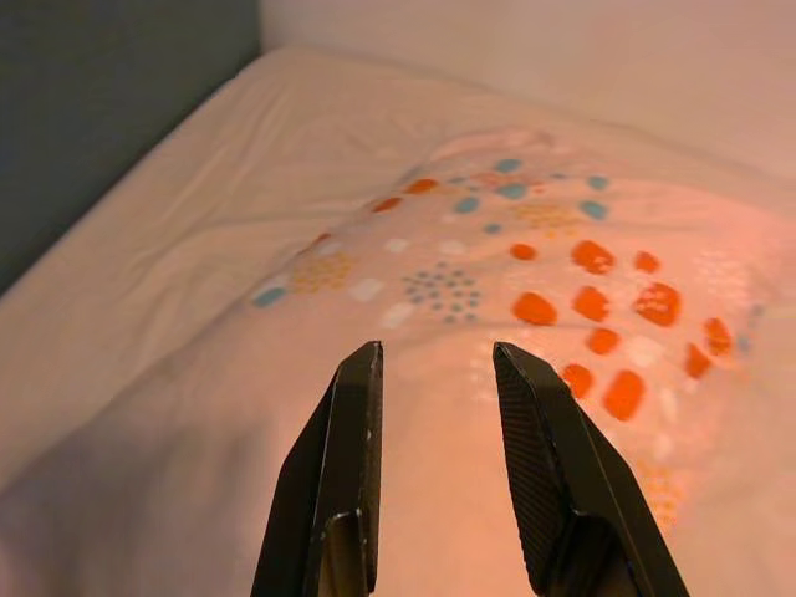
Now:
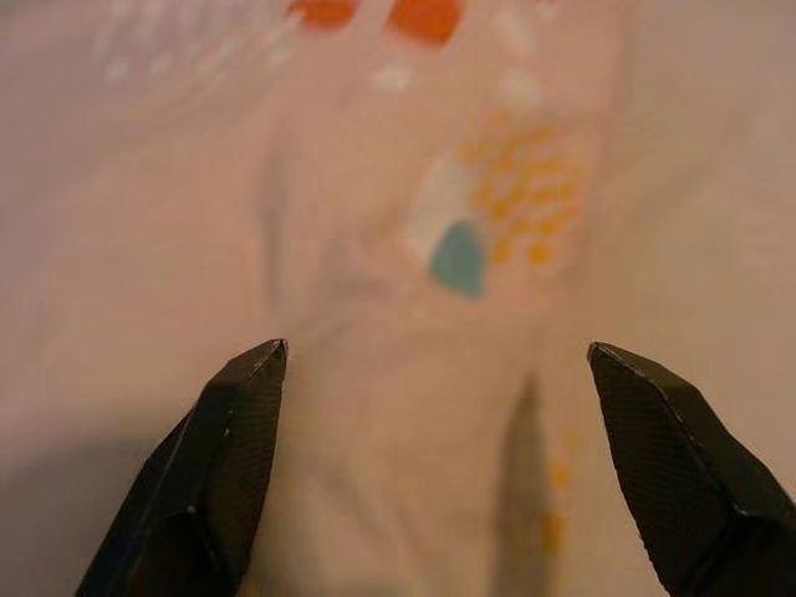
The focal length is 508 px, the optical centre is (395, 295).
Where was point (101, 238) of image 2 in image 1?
[472, 500]
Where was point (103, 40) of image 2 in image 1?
[474, 375]
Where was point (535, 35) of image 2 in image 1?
[682, 411]
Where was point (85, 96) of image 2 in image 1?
[467, 412]
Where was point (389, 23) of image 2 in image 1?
[608, 400]
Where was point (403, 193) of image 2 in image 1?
hidden
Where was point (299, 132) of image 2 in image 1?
hidden
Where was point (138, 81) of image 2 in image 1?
[489, 409]
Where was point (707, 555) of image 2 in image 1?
on the gripper
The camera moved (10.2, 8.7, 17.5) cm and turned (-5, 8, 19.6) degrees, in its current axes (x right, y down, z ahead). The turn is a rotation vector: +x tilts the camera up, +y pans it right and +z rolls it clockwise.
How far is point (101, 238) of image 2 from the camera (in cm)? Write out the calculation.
Match in image 1: (472, 500)
Lens distortion: small
Without the rotation = (472, 500) rotated by (5, -8, -19.6) degrees = (454, 424)
Shift in x = 454 - 101 = 353 px
Pixels from centre = 454 - 395 = 59 px
Depth = (focal length * move right - pixels from centre * move ahead) / shift = (508 * 10.2 - 59 * 17.5) / 353 = (5181.6 - 1032.5) / 353 = 4149.1 / 353 = 11.8 cm
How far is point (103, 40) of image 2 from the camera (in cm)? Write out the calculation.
Match in image 1: (474, 375)
Lens distortion: small
Without the rotation = (474, 375) rotated by (5, -8, -19.6) degrees = (418, 312)
Shift in x = 418 - 103 = 315 px
Pixels from centre = 418 - 395 = 23 px
Depth = (focal length * move right - pixels from centre * move ahead) / shift = (508 * 10.2 - 23 * 17.5) / 315 = (5181.6 - 402.5) / 315 = 4779.1 / 315 = 15.2 cm
